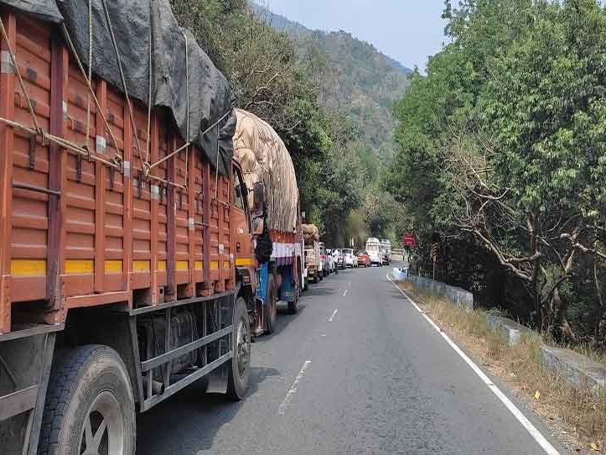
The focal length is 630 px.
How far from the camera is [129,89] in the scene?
4.63 m

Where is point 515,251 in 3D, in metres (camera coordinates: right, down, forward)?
(7.60, 0.86, 22.79)

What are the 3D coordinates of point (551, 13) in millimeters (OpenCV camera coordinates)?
(4730, -4070, 12086)

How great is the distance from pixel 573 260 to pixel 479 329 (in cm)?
680

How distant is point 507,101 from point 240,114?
17.5ft

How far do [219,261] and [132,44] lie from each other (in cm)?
313

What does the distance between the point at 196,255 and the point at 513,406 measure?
4453 millimetres

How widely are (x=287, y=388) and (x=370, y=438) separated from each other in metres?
2.44

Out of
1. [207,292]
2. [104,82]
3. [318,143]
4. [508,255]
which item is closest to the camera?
[104,82]

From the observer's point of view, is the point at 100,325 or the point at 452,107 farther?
the point at 452,107

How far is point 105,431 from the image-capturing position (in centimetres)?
413

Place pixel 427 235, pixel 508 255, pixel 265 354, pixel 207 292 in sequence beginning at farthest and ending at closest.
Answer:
pixel 427 235 → pixel 508 255 → pixel 265 354 → pixel 207 292

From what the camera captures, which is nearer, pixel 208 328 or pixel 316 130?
pixel 208 328

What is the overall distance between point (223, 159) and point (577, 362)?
5.60 meters

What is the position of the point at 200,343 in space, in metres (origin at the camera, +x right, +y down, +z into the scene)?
(-1.01, 1.15, 6.25)

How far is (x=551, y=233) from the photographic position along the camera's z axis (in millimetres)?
18144

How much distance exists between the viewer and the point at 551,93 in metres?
11.0

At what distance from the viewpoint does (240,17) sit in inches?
904

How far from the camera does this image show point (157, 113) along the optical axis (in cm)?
533

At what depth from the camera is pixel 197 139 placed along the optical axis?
6141 millimetres

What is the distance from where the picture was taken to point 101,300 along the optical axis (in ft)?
13.2

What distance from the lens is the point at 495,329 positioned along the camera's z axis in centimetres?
1331

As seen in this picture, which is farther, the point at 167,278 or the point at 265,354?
the point at 265,354
